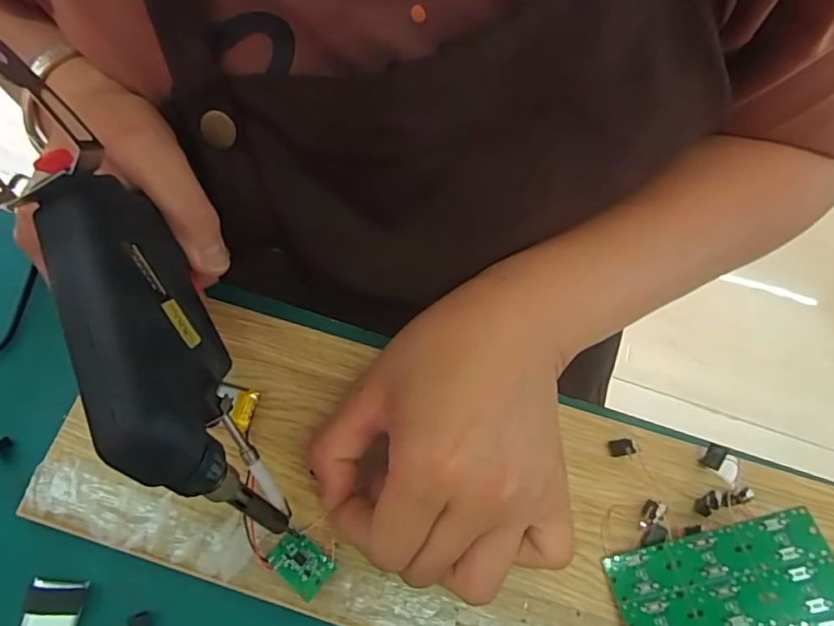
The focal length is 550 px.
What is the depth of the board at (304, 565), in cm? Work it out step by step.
Edge pixels: (276, 542), (324, 583)
Actual span ≈ 2.6 cm
Span in the image = √((324 − 276)² + (583 − 542)²) = 63 px
Distance = focal length × actual span ÷ span in the image = 550 × 2.6 ÷ 63 = 22.7 cm
